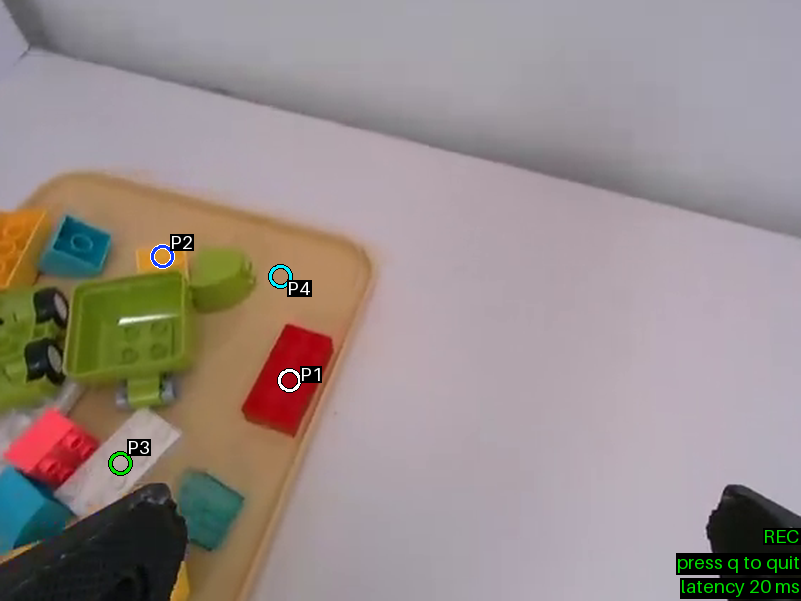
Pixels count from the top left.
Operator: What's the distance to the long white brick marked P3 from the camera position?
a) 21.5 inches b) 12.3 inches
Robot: b
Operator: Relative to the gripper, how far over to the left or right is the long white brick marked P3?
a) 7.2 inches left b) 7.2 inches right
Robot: a
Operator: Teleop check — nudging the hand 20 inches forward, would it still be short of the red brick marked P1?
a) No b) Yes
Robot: a
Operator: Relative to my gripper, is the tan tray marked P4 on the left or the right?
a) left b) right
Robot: a
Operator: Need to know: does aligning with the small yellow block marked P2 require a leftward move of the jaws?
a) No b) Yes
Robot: b
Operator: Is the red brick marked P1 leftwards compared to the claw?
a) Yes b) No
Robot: a
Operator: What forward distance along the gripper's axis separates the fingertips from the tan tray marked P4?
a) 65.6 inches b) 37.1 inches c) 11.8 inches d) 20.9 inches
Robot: c
